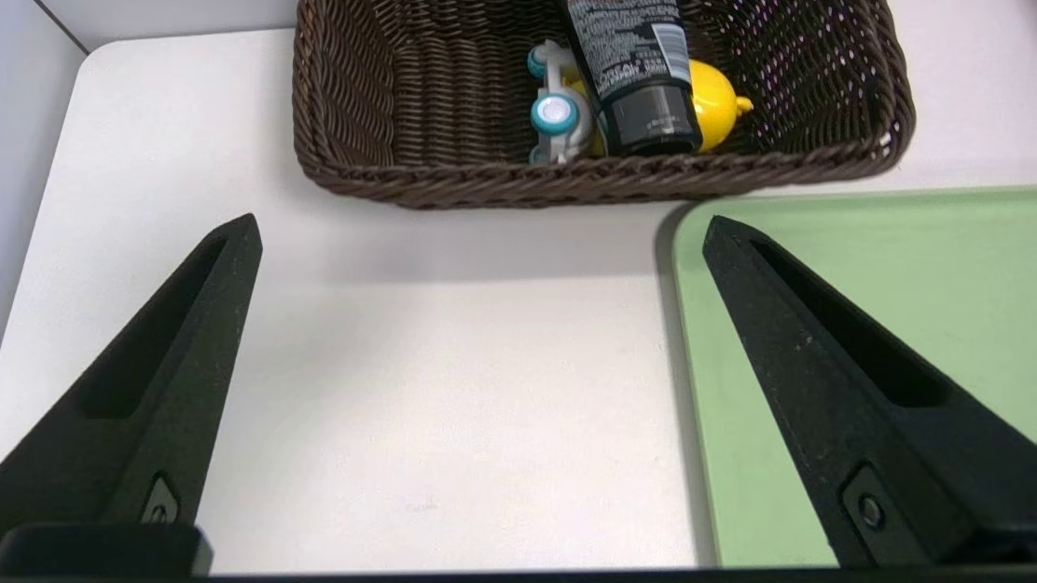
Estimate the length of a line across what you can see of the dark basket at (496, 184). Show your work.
Physical span ≈ 30.0 cm
Edges: (293, 60), (905, 60)
Span in the image = 905 − 293 = 612 px
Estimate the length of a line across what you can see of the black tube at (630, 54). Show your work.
Physical span ≈ 5.7 cm
Edges: (577, 63), (689, 46)
Span in the image = √((689 − 577)² + (63 − 46)²) = 113 px
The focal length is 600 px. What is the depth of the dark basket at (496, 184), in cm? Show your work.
Depth = focal length × physical span / span in the image = 600 × 30.0 / 612 = 29.4 cm
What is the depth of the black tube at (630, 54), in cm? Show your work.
Depth = focal length × physical span / span in the image = 600 × 5.7 / 113 = 30.3 cm
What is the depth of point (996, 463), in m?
0.067
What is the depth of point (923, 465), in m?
0.067
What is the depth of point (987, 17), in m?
0.409
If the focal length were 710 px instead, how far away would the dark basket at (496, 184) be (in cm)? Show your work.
Depth = focal length × physical span / span in the image = 710 × 30.0 / 612 = 34.8 cm
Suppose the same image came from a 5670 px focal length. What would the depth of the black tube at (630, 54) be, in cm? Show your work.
Depth = focal length × physical span / span in the image = 5670 × 5.7 / 113 = 286.0 cm
